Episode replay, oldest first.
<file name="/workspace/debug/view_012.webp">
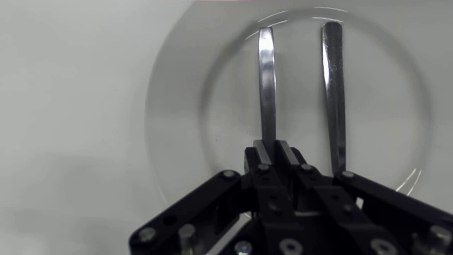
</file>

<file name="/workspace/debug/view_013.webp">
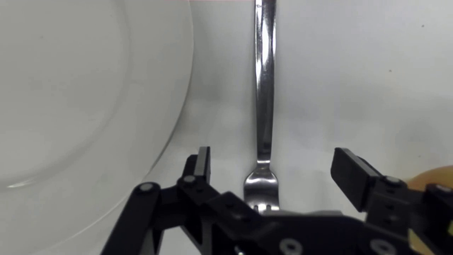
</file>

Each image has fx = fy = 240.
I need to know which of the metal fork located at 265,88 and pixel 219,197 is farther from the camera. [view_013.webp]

The metal fork located at 265,88

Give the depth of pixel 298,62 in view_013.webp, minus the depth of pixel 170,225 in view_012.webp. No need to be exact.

0.09 m

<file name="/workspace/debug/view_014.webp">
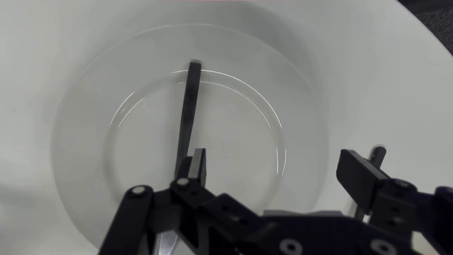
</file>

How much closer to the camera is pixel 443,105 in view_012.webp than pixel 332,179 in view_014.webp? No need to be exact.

0.10 m

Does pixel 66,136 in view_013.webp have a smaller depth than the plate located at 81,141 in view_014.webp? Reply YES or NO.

YES

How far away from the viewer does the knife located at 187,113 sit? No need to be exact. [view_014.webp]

0.22 m

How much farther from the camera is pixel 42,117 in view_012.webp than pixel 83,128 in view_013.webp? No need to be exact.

0.07 m

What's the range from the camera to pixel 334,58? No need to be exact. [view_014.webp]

0.24 m

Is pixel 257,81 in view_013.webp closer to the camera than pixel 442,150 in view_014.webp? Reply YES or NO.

YES

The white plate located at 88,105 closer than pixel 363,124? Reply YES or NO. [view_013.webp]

YES

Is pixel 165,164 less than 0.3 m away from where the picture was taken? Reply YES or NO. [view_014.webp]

YES

